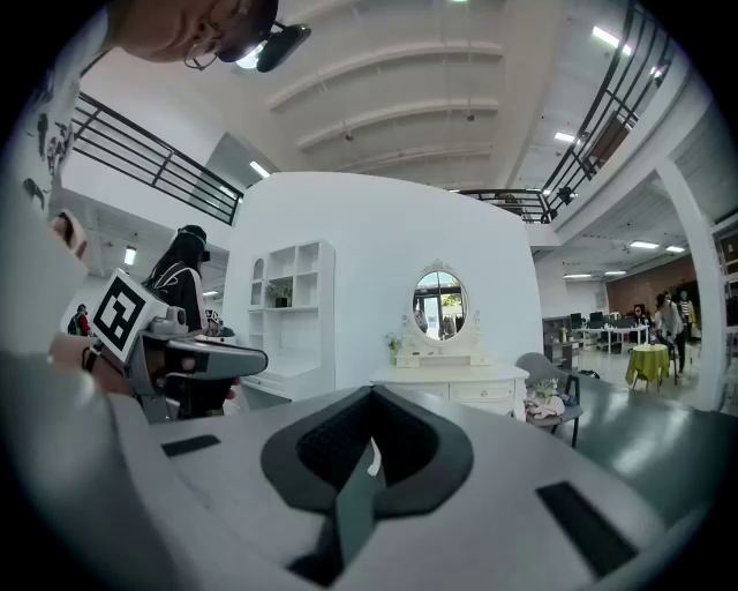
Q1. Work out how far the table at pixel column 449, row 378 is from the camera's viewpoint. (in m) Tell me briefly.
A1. The depth of the table at pixel column 449, row 378 is 0.96m.

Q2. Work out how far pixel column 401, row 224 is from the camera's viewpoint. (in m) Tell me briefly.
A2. The depth of pixel column 401, row 224 is 1.60m.

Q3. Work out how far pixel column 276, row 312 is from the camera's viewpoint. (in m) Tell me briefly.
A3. The depth of pixel column 276, row 312 is 1.81m.

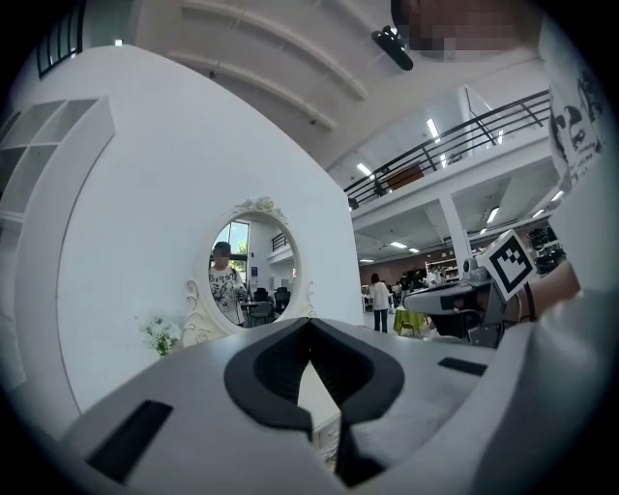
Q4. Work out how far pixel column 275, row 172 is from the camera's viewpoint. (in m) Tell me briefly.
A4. The depth of pixel column 275, row 172 is 0.86m.

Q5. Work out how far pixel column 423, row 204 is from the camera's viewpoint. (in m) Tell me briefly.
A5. The depth of pixel column 423, row 204 is 2.24m.

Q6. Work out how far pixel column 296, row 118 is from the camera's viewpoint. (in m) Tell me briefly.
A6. The depth of pixel column 296, row 118 is 3.25m.

